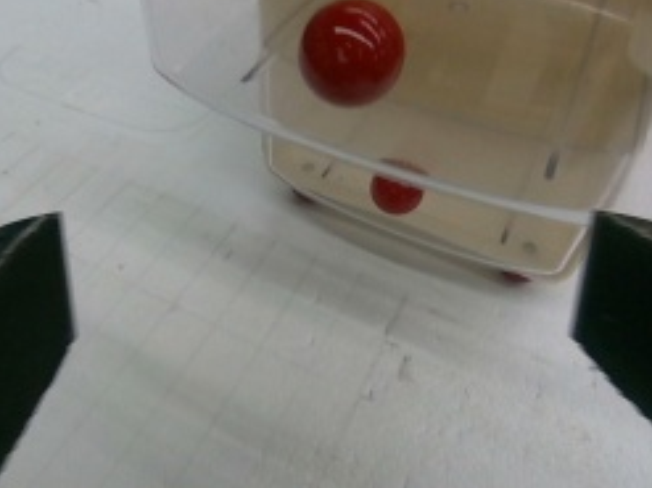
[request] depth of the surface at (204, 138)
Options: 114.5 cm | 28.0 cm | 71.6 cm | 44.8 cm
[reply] 28.0 cm
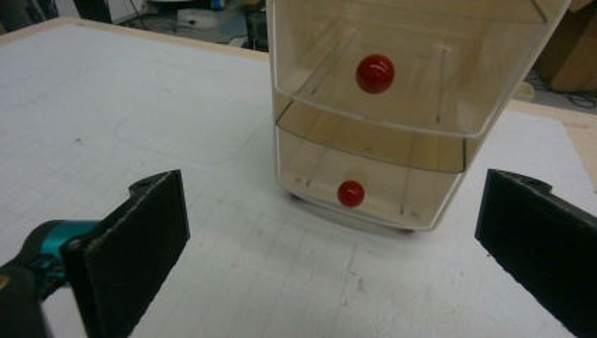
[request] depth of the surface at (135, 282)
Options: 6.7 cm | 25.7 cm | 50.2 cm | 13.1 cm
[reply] 6.7 cm
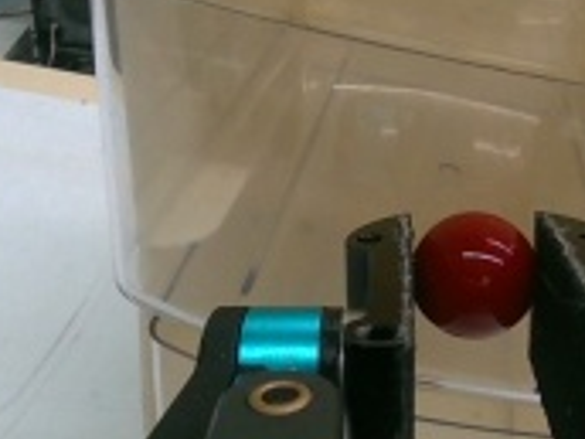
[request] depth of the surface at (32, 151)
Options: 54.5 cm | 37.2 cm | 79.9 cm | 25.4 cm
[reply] 37.2 cm
